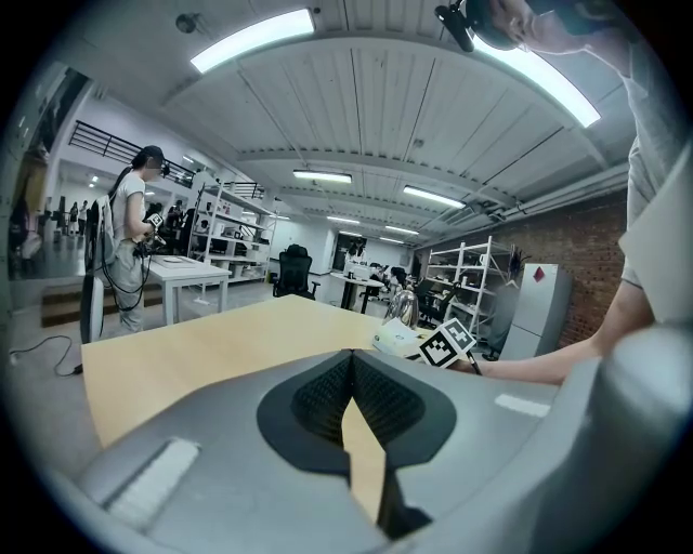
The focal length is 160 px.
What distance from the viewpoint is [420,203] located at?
3.834 m

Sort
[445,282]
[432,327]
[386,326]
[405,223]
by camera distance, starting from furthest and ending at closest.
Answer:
1. [405,223]
2. [445,282]
3. [432,327]
4. [386,326]

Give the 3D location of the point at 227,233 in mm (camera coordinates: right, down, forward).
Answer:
(-2450, -773, 2803)

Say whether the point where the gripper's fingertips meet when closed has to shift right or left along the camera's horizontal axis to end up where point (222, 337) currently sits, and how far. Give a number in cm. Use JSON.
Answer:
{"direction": "left", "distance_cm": 38.2}

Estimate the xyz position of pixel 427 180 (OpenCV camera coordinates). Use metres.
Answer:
(1.470, -1.728, 2.673)

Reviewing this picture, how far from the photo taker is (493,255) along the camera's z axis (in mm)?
2771

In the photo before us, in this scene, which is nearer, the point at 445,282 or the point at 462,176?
the point at 462,176

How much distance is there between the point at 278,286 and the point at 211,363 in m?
2.084

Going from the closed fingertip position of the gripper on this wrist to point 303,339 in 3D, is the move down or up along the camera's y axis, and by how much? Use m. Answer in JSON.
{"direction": "down", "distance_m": 0.180}

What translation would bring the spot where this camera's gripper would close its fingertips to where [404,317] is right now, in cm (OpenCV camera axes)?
(22.0, 13.9, 53.1)

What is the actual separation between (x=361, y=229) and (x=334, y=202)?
46.41 inches

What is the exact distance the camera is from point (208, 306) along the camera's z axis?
194.5 cm

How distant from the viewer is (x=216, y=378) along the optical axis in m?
0.249

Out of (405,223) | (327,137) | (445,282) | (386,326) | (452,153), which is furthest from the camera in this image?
(405,223)

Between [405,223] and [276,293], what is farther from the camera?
[405,223]

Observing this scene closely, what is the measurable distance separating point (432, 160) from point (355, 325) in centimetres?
273.5

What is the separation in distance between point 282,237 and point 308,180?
7.258ft

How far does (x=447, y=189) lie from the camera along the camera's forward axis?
2774mm

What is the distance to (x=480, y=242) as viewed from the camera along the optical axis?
11.038ft

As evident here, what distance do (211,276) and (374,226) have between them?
449.9 cm

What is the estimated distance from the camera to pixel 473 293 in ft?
9.883

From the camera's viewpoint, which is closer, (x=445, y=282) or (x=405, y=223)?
(x=445, y=282)

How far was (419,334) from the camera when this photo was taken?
0.720 metres

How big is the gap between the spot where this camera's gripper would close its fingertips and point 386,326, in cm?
50.0

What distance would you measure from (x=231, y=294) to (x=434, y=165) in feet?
13.794

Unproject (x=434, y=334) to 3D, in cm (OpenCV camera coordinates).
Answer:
(15.4, 11.5, 26.3)

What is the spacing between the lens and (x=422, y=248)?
4.971 metres
